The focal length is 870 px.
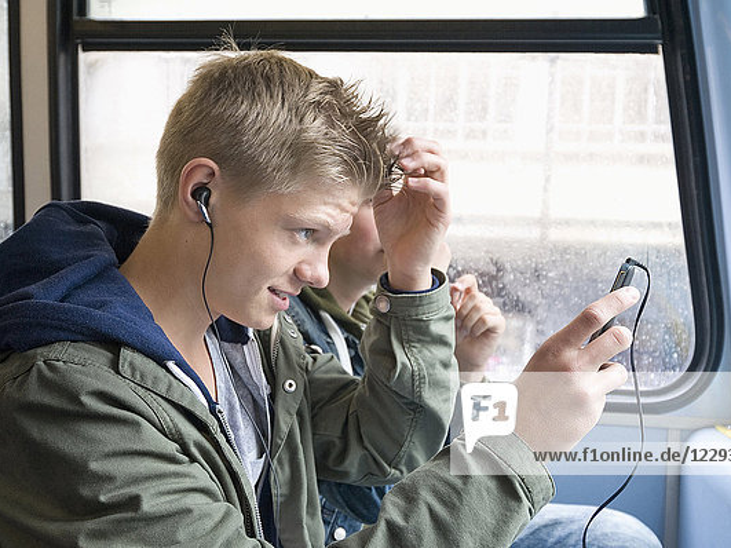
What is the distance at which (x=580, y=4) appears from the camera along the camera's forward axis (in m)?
2.25

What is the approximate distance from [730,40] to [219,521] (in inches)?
70.6

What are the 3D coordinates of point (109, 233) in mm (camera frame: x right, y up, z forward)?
(-368, 58, 1258)

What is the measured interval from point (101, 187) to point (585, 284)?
4.72 ft

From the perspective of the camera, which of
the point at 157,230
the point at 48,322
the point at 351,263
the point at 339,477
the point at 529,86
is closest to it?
the point at 48,322

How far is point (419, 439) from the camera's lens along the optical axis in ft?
4.63

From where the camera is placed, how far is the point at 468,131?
2437mm

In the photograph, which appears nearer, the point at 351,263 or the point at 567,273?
the point at 351,263

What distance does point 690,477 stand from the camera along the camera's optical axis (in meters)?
2.30

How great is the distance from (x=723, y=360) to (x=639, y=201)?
493 millimetres

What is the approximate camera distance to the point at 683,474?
236 centimetres

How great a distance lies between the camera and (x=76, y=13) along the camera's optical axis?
246cm

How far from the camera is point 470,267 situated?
252 centimetres

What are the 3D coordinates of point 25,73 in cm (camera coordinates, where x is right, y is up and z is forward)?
(-97, 57, 249)

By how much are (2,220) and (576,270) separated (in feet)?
5.40

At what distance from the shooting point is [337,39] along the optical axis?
2.36 metres

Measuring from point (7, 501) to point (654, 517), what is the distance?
1932mm

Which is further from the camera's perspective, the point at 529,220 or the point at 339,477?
the point at 529,220

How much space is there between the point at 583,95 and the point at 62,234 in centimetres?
164

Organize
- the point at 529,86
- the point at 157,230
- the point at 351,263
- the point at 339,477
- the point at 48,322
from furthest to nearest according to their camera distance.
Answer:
the point at 529,86 → the point at 351,263 → the point at 339,477 → the point at 157,230 → the point at 48,322

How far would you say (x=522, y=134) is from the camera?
95.0 inches

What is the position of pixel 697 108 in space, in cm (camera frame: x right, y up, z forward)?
(87, 43, 228)

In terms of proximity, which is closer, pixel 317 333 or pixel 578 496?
pixel 317 333
